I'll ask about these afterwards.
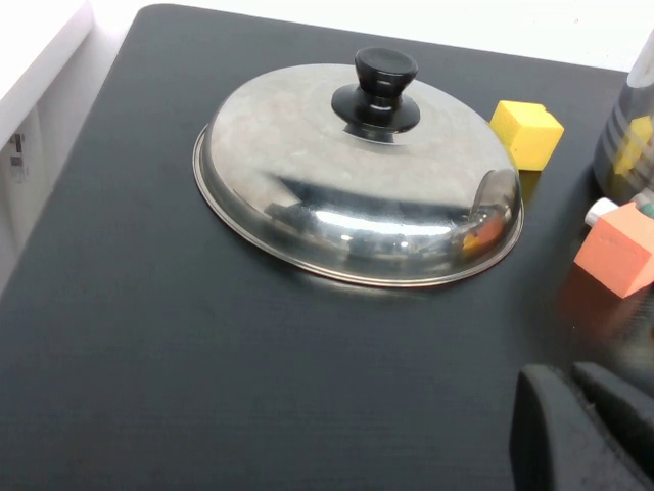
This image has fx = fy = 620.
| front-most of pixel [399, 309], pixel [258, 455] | Pixel [258, 455]. |
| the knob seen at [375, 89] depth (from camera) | 37.4 centimetres. |
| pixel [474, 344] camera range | 32.8 centimetres. |
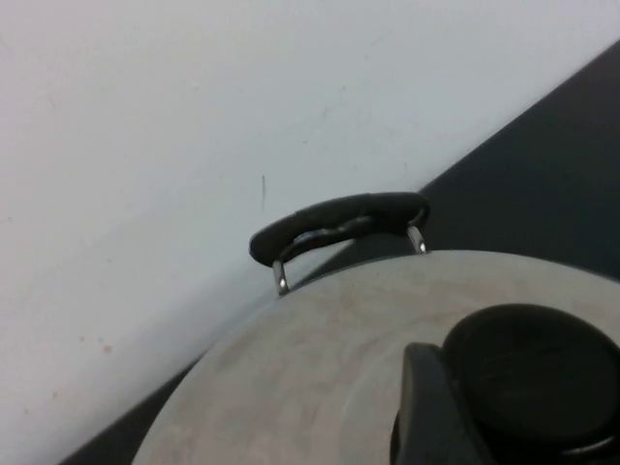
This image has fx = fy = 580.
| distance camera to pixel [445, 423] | 8.0 centimetres. |
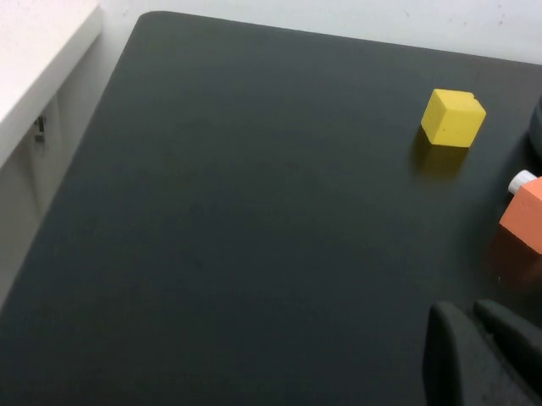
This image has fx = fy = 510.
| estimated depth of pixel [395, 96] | 53.6 centimetres. |
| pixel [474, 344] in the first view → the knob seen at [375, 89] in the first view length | 16.2 centimetres. |
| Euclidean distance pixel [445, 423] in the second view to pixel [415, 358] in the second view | 2.4 centimetres. |
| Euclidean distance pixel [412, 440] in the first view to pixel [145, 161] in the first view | 25.2 centimetres. |
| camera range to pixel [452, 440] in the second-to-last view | 7.6 centimetres. |
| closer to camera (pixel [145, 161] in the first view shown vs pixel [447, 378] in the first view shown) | Pixel [447, 378] in the first view shown. |
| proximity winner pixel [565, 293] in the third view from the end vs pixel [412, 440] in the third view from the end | Pixel [412, 440] in the third view from the end. |
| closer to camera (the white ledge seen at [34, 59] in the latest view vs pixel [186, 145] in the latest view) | Pixel [186, 145] in the latest view. |
